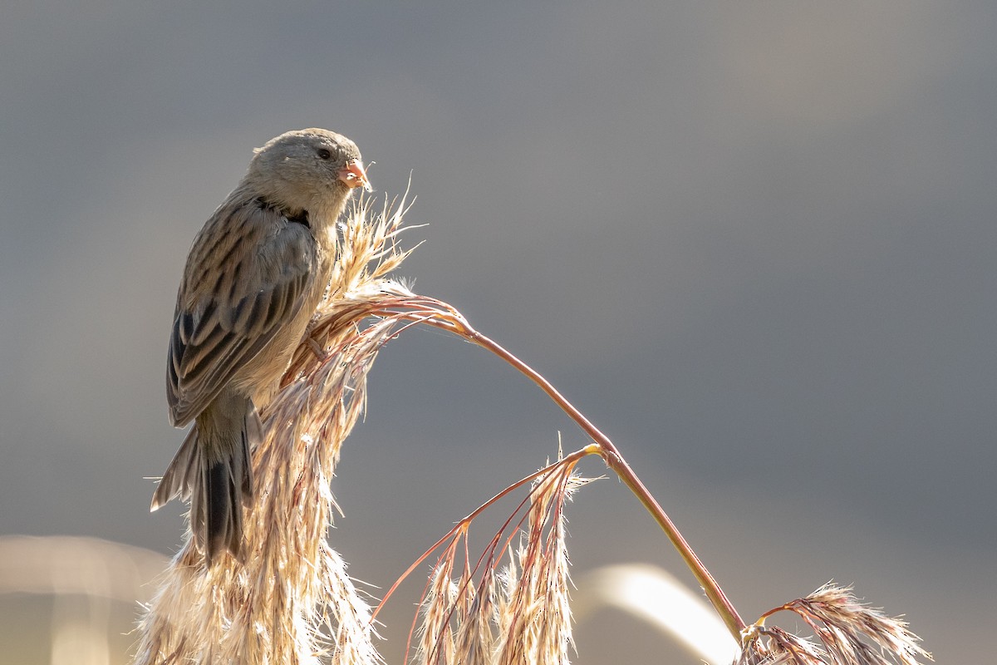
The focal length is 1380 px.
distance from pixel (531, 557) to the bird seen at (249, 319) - 11 centimetres.
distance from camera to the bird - 35 centimetres.
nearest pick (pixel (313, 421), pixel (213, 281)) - Pixel (313, 421).
